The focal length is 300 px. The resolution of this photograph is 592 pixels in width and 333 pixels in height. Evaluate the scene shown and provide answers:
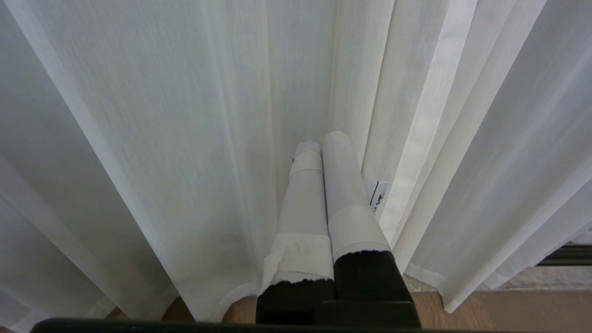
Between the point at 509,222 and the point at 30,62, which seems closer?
the point at 30,62

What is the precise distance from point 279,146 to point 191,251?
13.83 inches

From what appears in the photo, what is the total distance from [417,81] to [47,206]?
0.622 m

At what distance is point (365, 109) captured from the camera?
369mm

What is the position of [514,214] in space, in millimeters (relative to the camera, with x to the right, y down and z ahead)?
(457, 99, 623)

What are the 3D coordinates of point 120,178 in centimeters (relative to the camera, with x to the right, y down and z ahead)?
(-27.5, 1.6, 46.0)

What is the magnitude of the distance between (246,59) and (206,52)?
5.3 cm

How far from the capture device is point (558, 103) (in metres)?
0.479

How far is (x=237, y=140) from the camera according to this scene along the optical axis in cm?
49.2

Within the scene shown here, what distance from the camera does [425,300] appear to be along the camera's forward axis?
90.3cm

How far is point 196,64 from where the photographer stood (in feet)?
1.310

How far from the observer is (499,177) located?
0.611 meters

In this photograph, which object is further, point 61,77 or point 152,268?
point 152,268

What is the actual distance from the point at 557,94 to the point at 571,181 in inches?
6.38

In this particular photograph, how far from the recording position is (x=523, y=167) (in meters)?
0.577

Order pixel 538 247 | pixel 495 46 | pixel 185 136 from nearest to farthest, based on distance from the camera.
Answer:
pixel 495 46, pixel 185 136, pixel 538 247

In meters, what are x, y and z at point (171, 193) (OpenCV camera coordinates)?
(-0.231, 0.047, 0.546)

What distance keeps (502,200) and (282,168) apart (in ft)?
1.584

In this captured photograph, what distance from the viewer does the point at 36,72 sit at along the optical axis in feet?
1.264

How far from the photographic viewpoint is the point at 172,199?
0.554 meters

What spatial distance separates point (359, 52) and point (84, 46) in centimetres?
31.2

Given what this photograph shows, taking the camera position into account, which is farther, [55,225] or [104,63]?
[55,225]

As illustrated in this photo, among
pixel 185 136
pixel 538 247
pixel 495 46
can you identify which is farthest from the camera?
pixel 538 247
